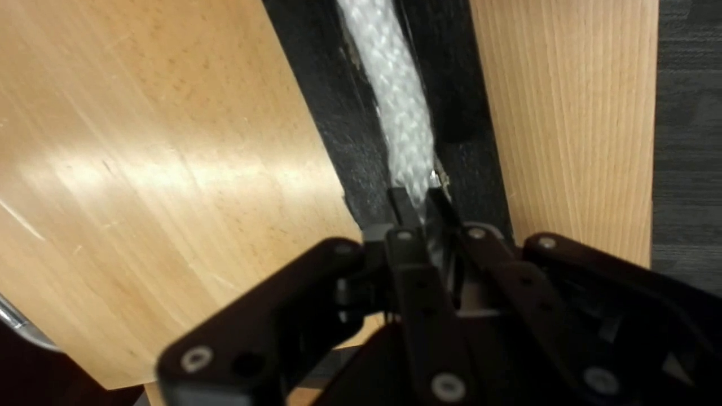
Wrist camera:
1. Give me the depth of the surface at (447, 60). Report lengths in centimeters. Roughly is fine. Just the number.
15
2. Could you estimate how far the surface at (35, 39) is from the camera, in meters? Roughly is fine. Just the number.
0.21
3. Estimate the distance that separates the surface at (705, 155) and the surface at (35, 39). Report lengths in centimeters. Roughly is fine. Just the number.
152
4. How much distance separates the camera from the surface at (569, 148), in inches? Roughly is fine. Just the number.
9
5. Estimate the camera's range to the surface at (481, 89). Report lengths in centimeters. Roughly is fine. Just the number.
16
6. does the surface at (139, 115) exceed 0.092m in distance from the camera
yes
